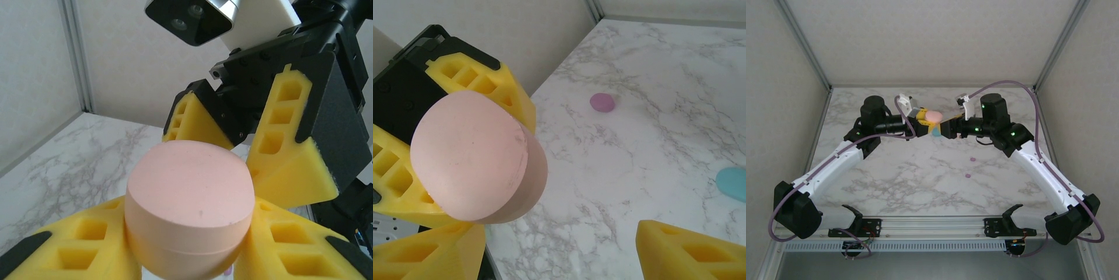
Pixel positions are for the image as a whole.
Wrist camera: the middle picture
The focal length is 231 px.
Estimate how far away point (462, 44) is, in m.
0.12
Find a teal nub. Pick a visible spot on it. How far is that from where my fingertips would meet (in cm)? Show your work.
Where the fingertips would meet: pixel (560, 229), depth ≈ 9.3 cm
Teal nub: pixel (733, 182), depth ≈ 31.9 cm
Forward = object depth − fingertip depth = 31.9 − 9.3 = 22.6 cm
Right of the fingertips ≈ 24.3 cm
Down from the fingertips ≈ 2.2 cm
Straight-line distance = √(forward² + right² + down²) = √(22.6² + 24.3² + 2.2²) = 33.3 cm
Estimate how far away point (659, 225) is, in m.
0.08
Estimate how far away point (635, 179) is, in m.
0.42
